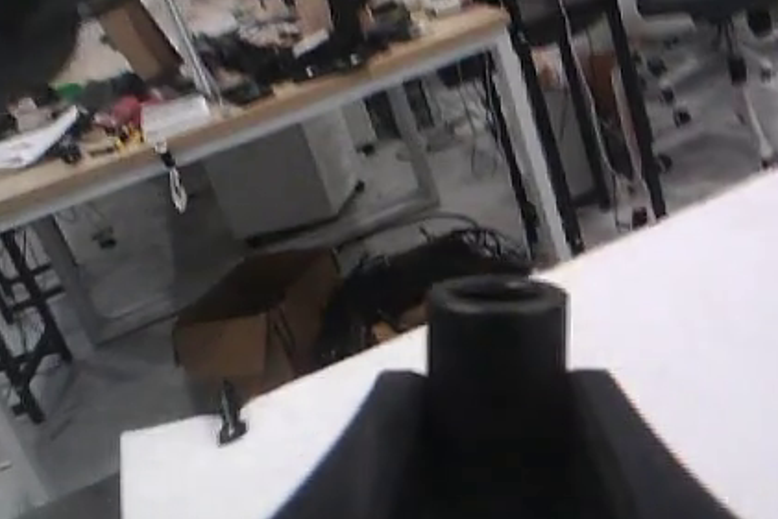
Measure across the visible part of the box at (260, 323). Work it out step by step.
True size ~ 37.0 cm
Endpoints: (176, 359), (331, 293)
Size in pixels = sqrt((331 - 176)**2 + (359 - 293)**2) = 168 px
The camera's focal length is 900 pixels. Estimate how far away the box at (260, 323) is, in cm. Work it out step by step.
Depth = focal length * true size / size in pixels = 900 * 37.0 / 168 = 198.2 cm
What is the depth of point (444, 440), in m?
0.11
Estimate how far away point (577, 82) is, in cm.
246.6
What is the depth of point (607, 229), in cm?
246.5
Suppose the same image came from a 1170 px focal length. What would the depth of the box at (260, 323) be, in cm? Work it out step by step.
Depth = focal length * true size / size in pixels = 1170 * 37.0 / 168 = 257.7 cm
